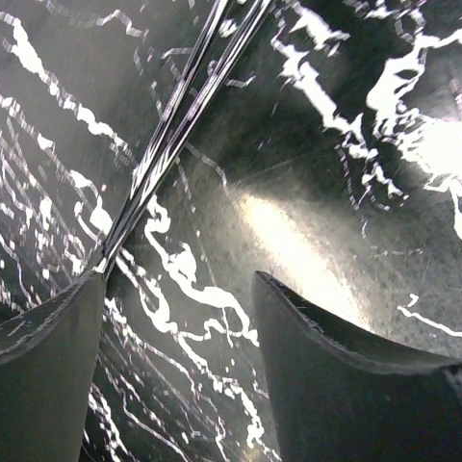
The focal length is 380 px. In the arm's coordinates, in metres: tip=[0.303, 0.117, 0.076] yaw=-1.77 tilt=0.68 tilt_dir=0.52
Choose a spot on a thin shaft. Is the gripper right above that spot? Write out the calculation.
Thin shaft: pixel (187, 118)
Spot straight below the gripper: (238, 230)
Gap right in the image: about -0.029 m
Gap up in the image: about 0.057 m
Image right, in the arm's axes = (cos(yaw), sin(yaw)) = (cos(-1.77), sin(-1.77)) = (-0.198, -0.980)
Image up, in the arm's axes = (-sin(yaw), cos(yaw)) = (0.980, -0.198)
Move = gap right * image right + gap up * image up = -0.029 * (-0.198, -0.980) + 0.057 * (0.980, -0.198) = (0.062, 0.017) m
Target = tip + move = (0.303, 0.117) + (0.062, 0.017) = (0.365, 0.134) m
Length of the move = sqrt(0.062^2 + 0.017^2) = 0.064 m
Lined up (within 0.02 m)? 0.064 >= 0.02, so no
